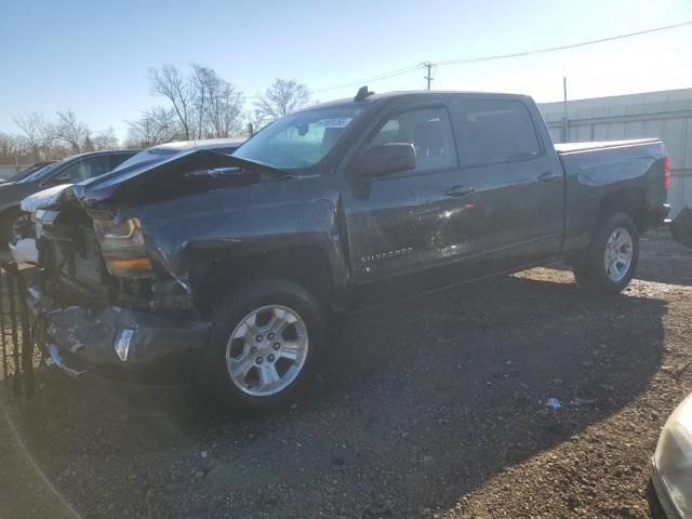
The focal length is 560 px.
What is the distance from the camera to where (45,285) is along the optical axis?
12.8 feet

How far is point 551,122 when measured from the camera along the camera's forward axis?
496 inches

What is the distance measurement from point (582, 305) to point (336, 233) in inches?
123

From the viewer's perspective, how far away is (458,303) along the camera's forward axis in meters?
5.57

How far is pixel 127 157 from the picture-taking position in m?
9.82

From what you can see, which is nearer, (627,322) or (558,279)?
(627,322)

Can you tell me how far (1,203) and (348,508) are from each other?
8.93m

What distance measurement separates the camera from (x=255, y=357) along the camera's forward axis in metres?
3.37

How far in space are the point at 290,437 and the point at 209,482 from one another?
56 cm

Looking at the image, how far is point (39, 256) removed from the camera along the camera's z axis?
4023 millimetres

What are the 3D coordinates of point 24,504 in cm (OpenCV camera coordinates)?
(-151, 115, 264)

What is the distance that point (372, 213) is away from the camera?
3754mm

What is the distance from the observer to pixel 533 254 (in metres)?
4.98

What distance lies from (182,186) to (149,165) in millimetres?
259

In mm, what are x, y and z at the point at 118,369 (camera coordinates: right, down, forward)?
(-1204, 581, 2979)

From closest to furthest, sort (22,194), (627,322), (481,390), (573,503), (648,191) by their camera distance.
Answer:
(573,503) → (481,390) → (627,322) → (648,191) → (22,194)

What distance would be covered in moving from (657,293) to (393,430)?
13.8 ft

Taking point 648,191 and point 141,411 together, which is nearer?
point 141,411

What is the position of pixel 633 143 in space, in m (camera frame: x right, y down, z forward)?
(3.02, -1.22, 5.92)

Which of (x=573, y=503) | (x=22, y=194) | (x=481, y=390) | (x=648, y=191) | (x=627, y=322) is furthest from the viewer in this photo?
(x=22, y=194)

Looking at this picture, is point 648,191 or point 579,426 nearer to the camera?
point 579,426

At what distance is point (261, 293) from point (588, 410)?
2087mm

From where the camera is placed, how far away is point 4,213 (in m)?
9.27
